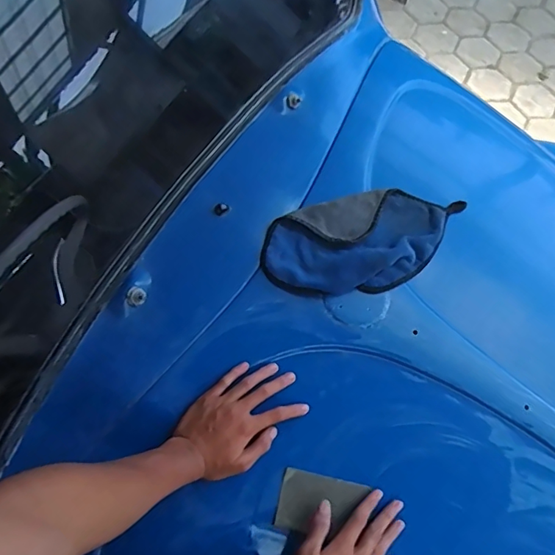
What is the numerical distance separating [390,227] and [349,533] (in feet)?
1.331

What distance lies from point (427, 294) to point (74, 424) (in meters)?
0.503

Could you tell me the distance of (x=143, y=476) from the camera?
448 millimetres

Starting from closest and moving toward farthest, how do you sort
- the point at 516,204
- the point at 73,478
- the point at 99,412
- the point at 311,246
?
the point at 73,478 → the point at 99,412 → the point at 311,246 → the point at 516,204

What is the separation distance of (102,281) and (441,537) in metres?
0.538

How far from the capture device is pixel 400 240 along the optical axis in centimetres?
68.7

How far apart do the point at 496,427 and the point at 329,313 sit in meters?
0.271

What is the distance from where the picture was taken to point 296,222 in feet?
2.238

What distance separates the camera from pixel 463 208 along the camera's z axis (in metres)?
0.760

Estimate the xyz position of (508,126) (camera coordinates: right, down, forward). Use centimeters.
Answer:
(46.9, -30.6, 97.8)

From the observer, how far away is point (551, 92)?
79.22 inches

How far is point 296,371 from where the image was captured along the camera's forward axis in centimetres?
63.4

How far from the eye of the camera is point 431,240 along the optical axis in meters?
0.720

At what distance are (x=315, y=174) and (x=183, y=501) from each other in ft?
1.604

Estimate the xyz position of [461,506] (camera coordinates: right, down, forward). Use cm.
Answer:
(23.5, 29.2, 61.5)

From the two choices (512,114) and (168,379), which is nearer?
(168,379)

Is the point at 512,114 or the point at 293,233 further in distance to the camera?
the point at 512,114

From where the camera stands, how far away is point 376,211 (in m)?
0.712

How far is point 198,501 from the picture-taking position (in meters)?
0.589

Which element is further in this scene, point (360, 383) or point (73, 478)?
point (360, 383)

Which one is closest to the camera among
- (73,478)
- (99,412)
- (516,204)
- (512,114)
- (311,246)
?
(73,478)

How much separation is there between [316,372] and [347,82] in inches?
19.75

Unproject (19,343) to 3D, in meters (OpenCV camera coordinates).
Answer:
(-0.415, 0.106, 0.778)
